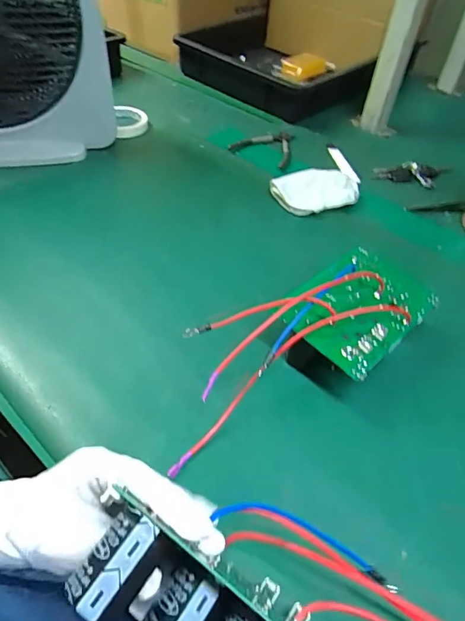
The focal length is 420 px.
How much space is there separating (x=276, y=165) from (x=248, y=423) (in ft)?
1.576

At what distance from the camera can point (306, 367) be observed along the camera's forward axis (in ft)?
1.432

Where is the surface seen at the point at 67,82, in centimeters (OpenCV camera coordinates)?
(-24.7, -34.1, 62.6)

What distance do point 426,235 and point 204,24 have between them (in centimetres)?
75.8

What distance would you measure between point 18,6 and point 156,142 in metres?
0.283

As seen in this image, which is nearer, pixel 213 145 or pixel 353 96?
pixel 213 145

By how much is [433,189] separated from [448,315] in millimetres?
303

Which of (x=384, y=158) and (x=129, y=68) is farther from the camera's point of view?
(x=129, y=68)

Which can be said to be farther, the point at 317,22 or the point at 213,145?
the point at 317,22

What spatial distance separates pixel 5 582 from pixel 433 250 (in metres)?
0.644

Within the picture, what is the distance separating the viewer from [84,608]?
8.29 inches

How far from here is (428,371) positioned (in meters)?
0.455

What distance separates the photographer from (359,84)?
837mm

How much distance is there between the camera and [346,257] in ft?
1.602

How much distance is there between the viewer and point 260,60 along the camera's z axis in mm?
1063

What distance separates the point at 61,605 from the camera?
16.14 inches

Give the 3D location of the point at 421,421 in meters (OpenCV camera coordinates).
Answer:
(0.189, 0.111, 0.419)

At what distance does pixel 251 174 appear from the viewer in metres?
0.708

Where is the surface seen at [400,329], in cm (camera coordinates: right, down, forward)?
(16.9, 1.9, 42.2)

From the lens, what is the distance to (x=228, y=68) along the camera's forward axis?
2.833 ft

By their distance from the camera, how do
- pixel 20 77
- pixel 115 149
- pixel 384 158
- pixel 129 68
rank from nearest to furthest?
pixel 20 77, pixel 115 149, pixel 384 158, pixel 129 68

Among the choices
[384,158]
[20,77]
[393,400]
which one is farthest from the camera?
[384,158]

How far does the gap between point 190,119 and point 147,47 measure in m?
0.381
